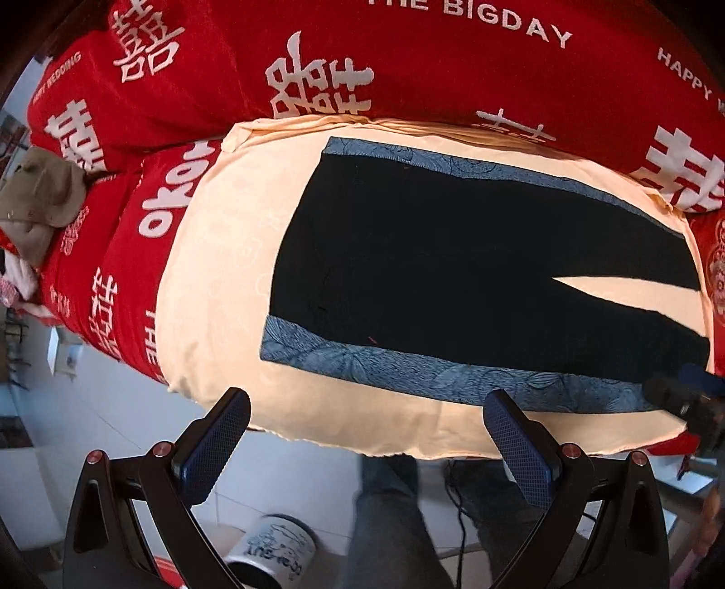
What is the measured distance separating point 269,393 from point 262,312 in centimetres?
10.4

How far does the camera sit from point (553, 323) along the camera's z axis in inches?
10.98

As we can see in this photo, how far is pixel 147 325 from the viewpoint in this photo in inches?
14.47

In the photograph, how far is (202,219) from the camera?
38.6 cm

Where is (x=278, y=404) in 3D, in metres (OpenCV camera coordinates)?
(-0.109, 0.129, 0.329)

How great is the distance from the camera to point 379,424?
1.043 ft

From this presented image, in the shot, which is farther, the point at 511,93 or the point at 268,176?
the point at 268,176

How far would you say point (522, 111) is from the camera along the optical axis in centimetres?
29.3

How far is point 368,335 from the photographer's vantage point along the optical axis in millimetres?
303

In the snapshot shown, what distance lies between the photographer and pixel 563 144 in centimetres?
31.9

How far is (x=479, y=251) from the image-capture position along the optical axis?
1.041ft

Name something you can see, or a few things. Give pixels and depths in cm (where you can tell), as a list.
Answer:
- tan cap [41, 200]
- cream cloth [218, 281]: 35.5 cm
- white printed cup [277, 553]
- red blanket [408, 68]: 28.7 cm

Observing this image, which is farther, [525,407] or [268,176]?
[268,176]

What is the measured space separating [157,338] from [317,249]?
304 millimetres

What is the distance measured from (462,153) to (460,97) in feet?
0.327

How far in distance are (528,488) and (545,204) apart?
1.305ft

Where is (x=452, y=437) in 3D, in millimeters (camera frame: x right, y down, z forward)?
(110, 165, 305)
